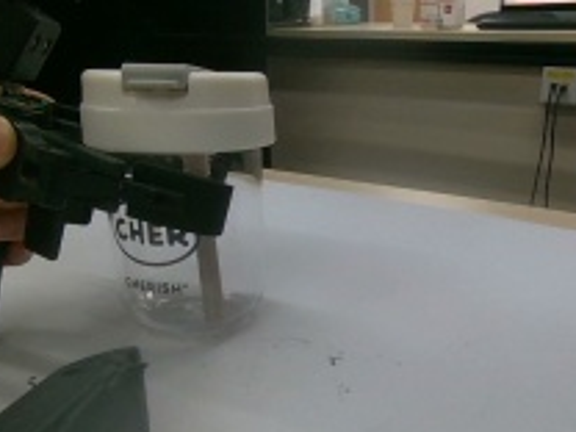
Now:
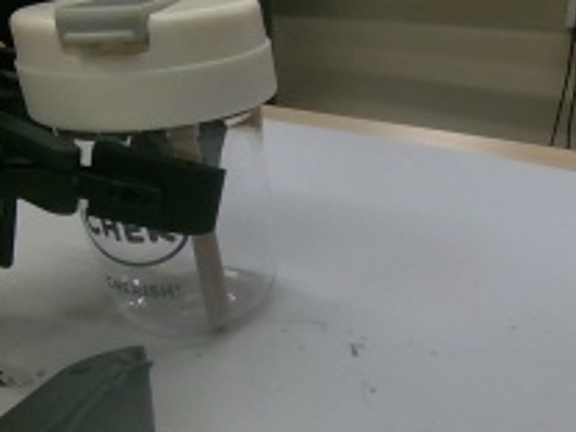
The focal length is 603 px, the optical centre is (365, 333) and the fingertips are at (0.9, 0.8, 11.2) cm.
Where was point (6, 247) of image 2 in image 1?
[56, 244]
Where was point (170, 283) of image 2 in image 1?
[179, 282]
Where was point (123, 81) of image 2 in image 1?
[164, 117]
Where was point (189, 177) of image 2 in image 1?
[207, 188]
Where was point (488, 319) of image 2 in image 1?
[449, 339]
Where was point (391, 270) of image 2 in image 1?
[367, 299]
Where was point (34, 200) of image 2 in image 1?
[89, 200]
